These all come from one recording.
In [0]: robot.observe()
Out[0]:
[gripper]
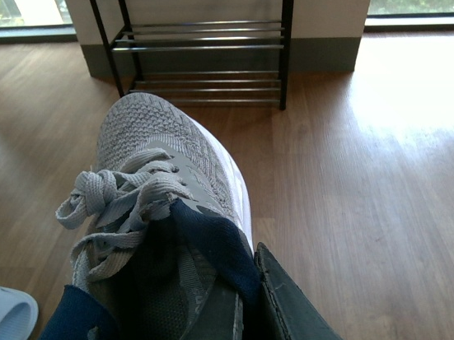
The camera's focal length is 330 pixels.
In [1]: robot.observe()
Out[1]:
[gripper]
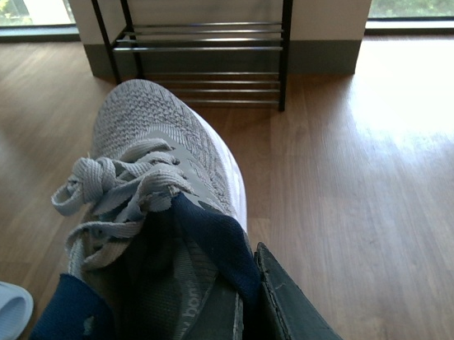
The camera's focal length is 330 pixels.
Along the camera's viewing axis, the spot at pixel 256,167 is 0.84 m out.
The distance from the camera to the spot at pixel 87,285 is 0.12 m.
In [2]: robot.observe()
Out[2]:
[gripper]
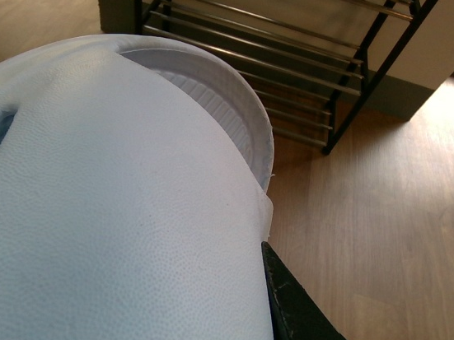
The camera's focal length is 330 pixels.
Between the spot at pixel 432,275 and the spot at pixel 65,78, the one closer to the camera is the spot at pixel 65,78.
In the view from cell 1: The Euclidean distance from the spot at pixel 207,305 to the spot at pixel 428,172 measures 0.90 m.
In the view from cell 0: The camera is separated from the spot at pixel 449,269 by 0.61 m.
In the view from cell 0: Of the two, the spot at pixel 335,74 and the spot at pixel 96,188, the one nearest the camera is the spot at pixel 96,188.
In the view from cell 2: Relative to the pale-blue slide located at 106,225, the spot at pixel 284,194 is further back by 0.61 m.
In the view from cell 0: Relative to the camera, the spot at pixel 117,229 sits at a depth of 0.12 m.
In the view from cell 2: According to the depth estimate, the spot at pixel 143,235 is 0.06 m from the camera.
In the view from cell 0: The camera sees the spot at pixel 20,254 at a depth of 0.68 m.
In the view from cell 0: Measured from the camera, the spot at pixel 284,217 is 0.71 m away.
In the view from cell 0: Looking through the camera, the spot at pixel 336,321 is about 0.55 m away.
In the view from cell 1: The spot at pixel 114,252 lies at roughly 0.12 m from the camera.
